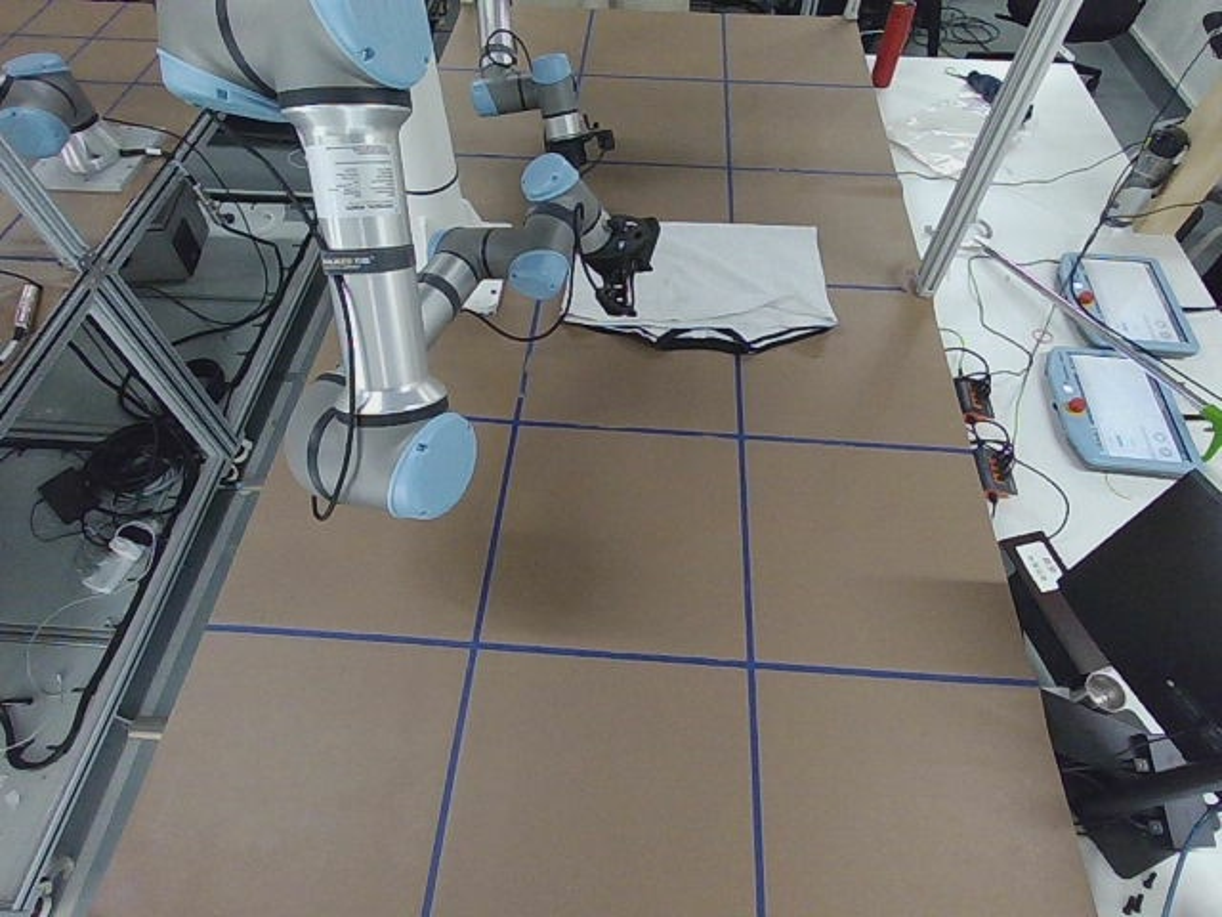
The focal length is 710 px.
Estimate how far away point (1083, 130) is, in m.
1.98
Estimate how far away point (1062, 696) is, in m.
1.06
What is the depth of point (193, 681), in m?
0.99
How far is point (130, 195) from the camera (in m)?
1.66
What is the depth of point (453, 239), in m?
1.02
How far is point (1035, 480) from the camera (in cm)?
130.9
